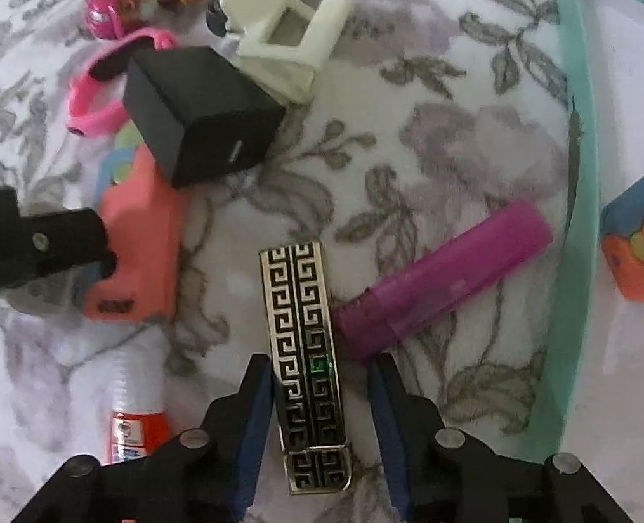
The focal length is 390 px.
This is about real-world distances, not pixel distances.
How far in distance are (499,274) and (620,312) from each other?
56mm

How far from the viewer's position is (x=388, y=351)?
0.126 m

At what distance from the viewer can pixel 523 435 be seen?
0.113m

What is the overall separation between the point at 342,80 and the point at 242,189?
0.063 m

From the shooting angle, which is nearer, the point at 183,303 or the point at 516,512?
the point at 516,512

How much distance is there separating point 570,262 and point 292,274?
95mm

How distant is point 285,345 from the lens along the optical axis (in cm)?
11.6

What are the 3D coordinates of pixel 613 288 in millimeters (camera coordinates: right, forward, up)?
(109, 117, -10)

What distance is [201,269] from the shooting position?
0.141 m

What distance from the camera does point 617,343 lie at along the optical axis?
4.42 inches

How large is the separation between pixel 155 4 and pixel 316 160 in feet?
0.428

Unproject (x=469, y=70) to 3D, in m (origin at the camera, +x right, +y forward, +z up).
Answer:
(0.064, 0.147, 0.083)

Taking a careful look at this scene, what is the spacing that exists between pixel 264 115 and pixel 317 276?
0.057 meters

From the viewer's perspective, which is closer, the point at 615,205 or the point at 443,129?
the point at 615,205

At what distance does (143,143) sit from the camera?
0.136 metres

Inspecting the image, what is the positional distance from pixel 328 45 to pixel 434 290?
9.5cm

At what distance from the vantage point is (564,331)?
10.6 centimetres

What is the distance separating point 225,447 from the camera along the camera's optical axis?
0.251 feet

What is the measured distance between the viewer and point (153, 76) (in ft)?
0.363

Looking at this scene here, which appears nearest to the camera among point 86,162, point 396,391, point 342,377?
point 396,391

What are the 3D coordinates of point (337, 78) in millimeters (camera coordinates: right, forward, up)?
(7, 153, 78)

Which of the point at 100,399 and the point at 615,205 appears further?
the point at 100,399

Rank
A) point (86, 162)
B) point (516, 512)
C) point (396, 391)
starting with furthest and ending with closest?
point (86, 162), point (396, 391), point (516, 512)
